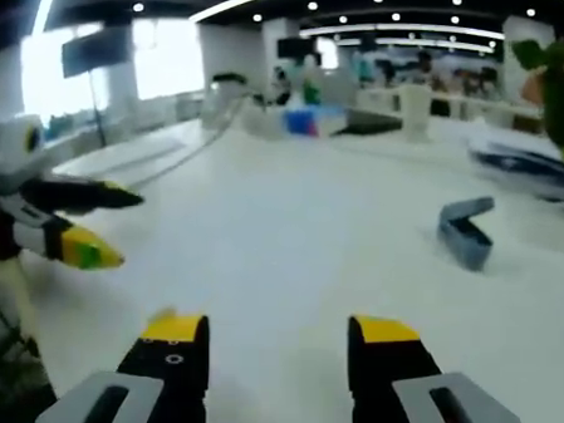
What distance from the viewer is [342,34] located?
185.43 inches

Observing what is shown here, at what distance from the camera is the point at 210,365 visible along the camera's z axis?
5.23 inches

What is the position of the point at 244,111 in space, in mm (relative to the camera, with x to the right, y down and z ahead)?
(-95, -254, 638)

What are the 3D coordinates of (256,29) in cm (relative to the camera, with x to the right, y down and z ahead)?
(-57.1, -429.6, 524.1)

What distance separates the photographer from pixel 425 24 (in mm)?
4030

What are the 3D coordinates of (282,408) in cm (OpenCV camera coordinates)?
(0.1, 10.0, 10.8)

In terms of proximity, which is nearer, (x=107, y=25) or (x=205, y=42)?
(x=107, y=25)

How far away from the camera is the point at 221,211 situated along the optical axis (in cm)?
30.5

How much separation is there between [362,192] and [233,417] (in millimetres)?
283

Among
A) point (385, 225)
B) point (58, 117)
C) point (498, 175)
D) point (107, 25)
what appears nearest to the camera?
point (385, 225)

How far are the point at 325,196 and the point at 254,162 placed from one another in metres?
0.186

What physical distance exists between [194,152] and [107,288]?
43.8 cm

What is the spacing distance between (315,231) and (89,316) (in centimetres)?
21.6

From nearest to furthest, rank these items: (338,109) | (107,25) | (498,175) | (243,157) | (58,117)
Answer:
(498,175) < (243,157) < (338,109) < (58,117) < (107,25)

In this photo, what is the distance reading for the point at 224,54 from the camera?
483.5cm

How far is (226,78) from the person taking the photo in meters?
0.729

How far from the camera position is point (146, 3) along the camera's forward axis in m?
3.040

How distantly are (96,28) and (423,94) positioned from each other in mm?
4820

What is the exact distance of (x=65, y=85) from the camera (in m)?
2.647

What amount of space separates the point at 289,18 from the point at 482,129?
230.30 inches

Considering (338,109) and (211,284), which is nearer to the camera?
(211,284)

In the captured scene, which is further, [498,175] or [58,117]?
[58,117]

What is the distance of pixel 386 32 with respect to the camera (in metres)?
4.469
